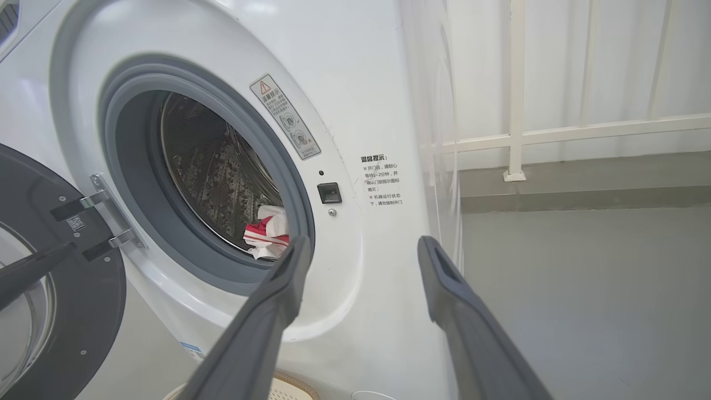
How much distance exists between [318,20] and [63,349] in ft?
1.73

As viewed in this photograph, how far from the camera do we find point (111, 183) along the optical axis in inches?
14.99

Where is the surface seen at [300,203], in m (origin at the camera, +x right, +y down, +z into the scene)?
(-0.056, 0.004, 0.275)

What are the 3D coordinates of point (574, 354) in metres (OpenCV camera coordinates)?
(0.384, 0.272, 0.461)

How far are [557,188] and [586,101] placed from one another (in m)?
0.26

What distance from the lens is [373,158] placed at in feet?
0.67

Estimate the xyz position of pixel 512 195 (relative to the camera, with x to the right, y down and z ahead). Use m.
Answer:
(0.487, -0.015, 0.837)

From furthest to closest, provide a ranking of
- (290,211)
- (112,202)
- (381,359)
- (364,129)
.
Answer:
(112,202) > (381,359) > (290,211) > (364,129)

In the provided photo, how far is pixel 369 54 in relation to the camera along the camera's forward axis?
17.2cm

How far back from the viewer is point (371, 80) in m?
0.18

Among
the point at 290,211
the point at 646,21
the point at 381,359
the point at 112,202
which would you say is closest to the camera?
the point at 290,211

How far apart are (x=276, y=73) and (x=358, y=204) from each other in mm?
126

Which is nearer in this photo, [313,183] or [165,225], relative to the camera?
[313,183]

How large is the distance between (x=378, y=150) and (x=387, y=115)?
26 millimetres

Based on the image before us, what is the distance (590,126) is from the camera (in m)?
0.77

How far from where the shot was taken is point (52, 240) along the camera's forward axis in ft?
1.12

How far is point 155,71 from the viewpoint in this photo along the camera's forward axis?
257mm

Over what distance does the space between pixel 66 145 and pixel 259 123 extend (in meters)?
0.34

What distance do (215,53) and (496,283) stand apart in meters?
0.70

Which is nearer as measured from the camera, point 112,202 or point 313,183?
point 313,183

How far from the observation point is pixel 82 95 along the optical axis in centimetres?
31.5

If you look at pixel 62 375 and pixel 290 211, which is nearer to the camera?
pixel 290 211

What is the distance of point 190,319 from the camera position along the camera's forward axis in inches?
18.30
